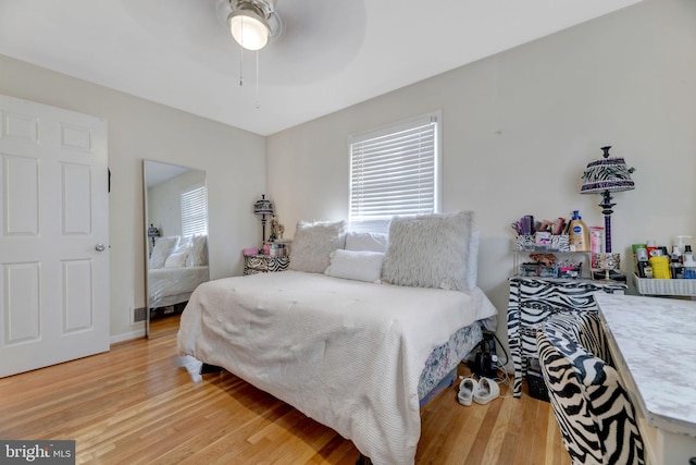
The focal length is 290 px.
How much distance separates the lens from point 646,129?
180 cm

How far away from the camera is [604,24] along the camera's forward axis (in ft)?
6.30

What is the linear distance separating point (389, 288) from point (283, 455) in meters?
1.16

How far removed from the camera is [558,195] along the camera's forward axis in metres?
2.07

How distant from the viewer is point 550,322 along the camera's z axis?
2.81 feet

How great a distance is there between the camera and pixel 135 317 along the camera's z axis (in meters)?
3.04

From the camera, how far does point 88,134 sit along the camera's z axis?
262 cm

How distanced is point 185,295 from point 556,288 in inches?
144

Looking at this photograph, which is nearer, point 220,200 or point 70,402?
point 70,402

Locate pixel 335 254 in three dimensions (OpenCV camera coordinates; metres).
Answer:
(-0.12, 0.21, 2.77)

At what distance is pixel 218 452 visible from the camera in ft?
4.75

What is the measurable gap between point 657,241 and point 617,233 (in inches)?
7.3

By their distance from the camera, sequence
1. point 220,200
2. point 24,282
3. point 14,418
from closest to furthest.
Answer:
point 14,418 → point 24,282 → point 220,200

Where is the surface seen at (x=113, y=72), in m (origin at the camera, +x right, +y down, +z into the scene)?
(-2.10, -1.43, 2.57)

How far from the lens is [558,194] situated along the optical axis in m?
2.07

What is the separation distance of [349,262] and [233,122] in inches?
101

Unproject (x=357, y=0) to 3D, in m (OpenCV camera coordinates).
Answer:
(0.06, -1.39, 1.72)

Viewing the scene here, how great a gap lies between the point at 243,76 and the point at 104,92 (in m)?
1.45

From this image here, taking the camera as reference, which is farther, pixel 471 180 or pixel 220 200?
pixel 220 200

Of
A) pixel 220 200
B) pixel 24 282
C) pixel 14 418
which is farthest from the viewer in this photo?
pixel 220 200

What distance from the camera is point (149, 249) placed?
313 centimetres

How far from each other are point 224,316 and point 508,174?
2.39 m

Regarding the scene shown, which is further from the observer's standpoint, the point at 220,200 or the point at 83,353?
the point at 220,200
